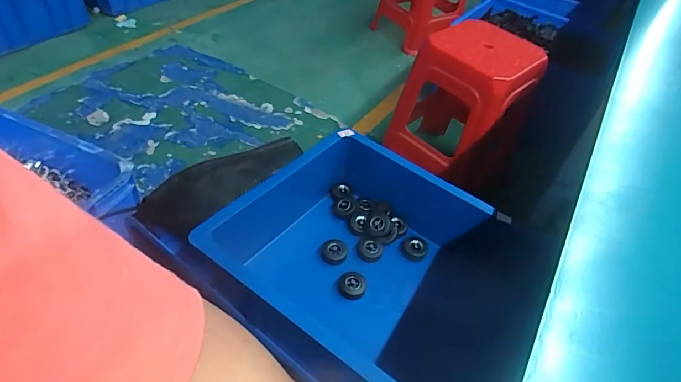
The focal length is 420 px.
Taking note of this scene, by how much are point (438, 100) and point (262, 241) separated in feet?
3.877

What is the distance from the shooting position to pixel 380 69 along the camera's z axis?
2042 millimetres

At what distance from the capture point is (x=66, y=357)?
143mm

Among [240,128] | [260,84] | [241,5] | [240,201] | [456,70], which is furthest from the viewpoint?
[241,5]

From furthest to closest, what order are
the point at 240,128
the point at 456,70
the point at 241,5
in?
the point at 241,5 → the point at 240,128 → the point at 456,70

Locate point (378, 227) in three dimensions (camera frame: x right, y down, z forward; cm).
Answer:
(5.9, 5.5, 64.0)

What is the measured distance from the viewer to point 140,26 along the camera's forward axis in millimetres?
2296

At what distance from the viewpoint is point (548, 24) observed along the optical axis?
205.6 cm

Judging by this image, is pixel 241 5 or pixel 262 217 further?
pixel 241 5

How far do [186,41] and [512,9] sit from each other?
1651 millimetres

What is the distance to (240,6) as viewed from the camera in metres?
2.412

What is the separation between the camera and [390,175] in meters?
0.665

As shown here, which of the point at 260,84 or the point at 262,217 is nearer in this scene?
the point at 262,217

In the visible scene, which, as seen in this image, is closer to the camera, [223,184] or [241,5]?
[223,184]

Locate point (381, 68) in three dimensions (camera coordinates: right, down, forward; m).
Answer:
(0.198, -0.598, 2.046)

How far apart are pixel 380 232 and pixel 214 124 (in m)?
1.145

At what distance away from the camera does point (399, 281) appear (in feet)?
2.004

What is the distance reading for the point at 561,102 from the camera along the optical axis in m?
1.504

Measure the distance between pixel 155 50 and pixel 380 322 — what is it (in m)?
1.928

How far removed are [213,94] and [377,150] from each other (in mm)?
1327

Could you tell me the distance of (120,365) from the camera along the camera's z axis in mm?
153

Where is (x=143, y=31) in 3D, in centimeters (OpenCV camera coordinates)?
(-107.0, -86.6, 227.6)

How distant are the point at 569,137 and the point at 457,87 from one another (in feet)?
1.819
